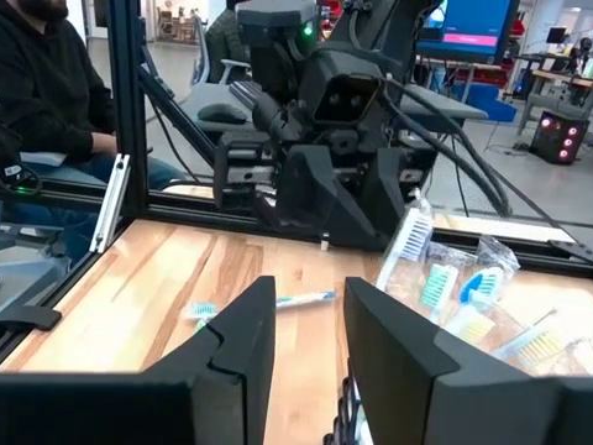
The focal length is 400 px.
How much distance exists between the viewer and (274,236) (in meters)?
0.636

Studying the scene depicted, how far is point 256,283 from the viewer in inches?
3.85

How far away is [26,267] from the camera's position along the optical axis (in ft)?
4.932

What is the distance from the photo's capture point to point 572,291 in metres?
0.607

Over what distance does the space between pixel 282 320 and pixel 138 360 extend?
0.531 feet

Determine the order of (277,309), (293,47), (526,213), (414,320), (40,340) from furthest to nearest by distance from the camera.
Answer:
(526,213)
(277,309)
(40,340)
(293,47)
(414,320)

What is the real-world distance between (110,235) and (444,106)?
87.7cm

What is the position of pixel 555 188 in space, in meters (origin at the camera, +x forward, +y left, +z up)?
(3.737, -2.331, 0.307)

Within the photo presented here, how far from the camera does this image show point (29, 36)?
40.61 inches

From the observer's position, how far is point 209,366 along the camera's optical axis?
59 mm

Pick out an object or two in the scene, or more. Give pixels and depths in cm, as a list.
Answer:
- person (24, 100): 98.7 cm

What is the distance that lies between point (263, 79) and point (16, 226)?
4.155 feet

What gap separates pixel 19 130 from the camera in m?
1.005

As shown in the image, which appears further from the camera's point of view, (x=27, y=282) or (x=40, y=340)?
(x=27, y=282)

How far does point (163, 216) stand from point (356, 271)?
31.4 centimetres

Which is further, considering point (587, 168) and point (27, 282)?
point (587, 168)

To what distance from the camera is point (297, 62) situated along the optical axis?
314 mm

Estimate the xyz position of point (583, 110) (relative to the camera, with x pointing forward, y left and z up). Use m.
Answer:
(4.360, -3.007, 1.175)
